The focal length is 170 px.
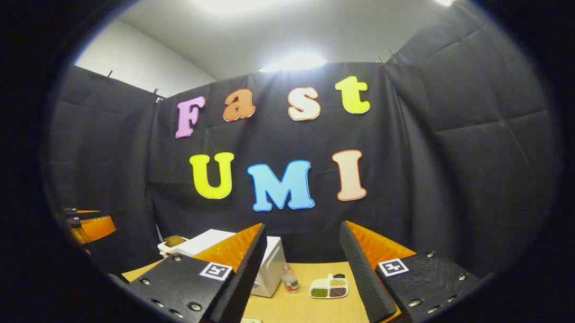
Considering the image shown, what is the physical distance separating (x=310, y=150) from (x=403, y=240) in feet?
2.571

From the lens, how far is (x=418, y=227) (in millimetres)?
561

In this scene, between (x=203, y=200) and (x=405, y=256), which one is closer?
(x=405, y=256)

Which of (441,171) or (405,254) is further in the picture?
(441,171)

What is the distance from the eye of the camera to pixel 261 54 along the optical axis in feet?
7.575

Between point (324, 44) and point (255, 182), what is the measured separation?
260.4 cm

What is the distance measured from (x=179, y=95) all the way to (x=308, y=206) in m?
1.352

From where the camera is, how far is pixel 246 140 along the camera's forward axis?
3.089 ft

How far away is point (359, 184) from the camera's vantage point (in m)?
0.803

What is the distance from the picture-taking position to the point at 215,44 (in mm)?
1871

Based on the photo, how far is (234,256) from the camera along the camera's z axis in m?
0.090

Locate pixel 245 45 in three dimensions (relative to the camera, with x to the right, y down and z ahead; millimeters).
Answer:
(-716, -2084, 2012)

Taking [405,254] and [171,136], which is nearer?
[405,254]

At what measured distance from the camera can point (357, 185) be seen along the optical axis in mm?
804

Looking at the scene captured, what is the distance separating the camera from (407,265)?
5.4 cm

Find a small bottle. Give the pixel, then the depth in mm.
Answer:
(290, 281), 476 mm

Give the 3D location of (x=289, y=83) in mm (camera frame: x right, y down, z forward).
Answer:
(6, -560, 965)

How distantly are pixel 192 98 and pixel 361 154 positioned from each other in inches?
48.84
